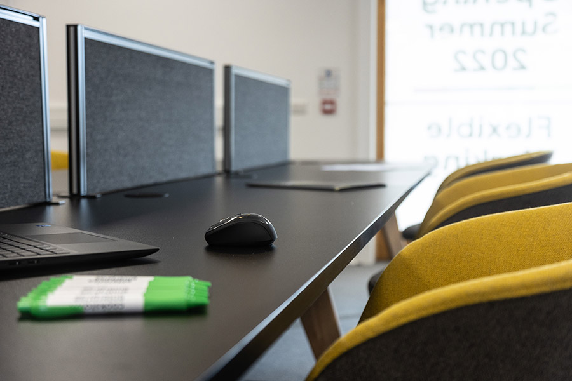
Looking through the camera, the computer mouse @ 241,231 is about 109.3 centimetres away.
